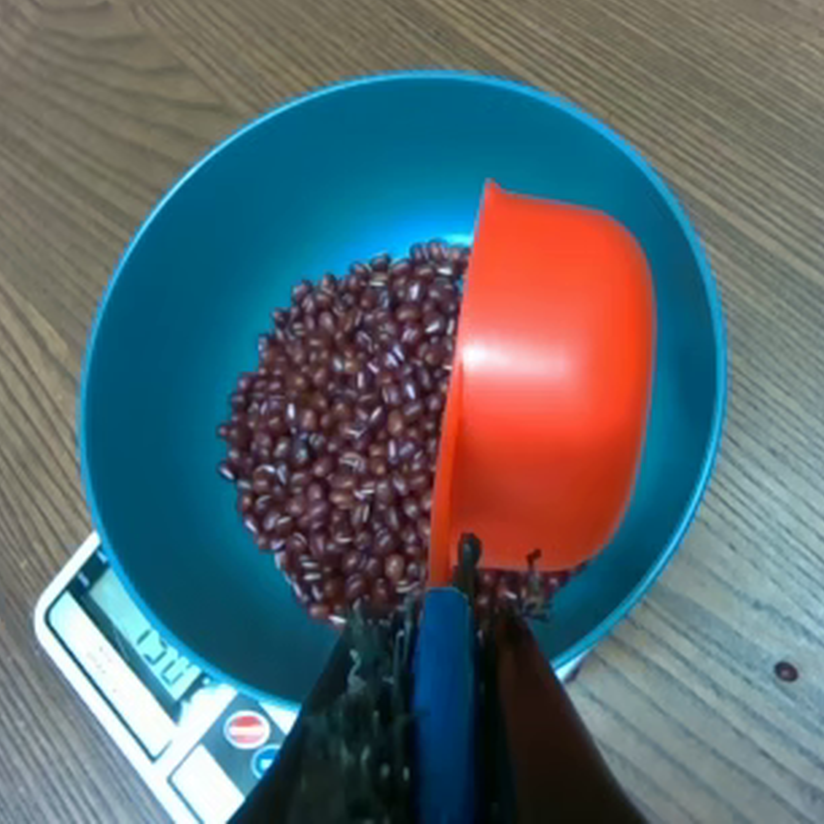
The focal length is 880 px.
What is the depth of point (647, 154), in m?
0.34
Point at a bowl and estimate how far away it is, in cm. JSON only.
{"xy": [346, 179], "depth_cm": 27.3}
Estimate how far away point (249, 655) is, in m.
0.21
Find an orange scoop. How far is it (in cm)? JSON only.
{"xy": [556, 335], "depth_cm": 12.0}
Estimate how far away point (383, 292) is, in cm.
28.4
